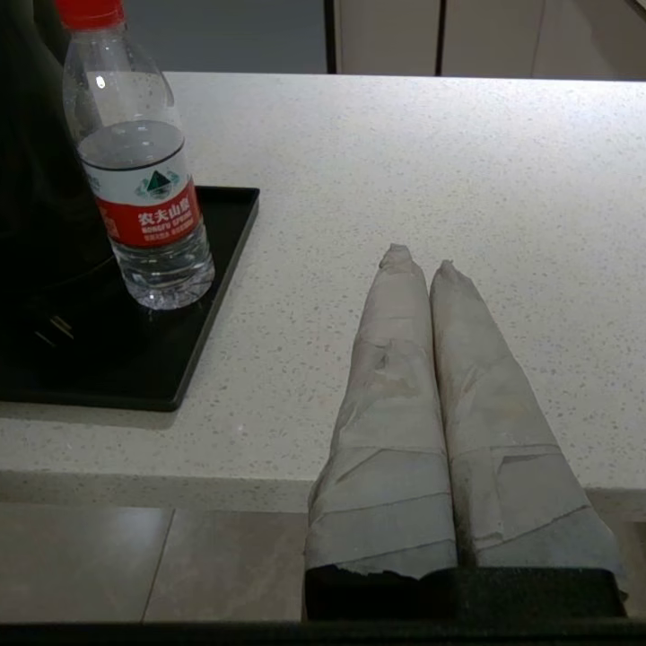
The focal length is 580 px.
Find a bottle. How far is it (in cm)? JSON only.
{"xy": [121, 115], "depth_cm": 32.9}
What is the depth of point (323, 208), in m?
0.525
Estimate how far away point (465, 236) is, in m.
0.499
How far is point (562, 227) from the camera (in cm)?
50.8
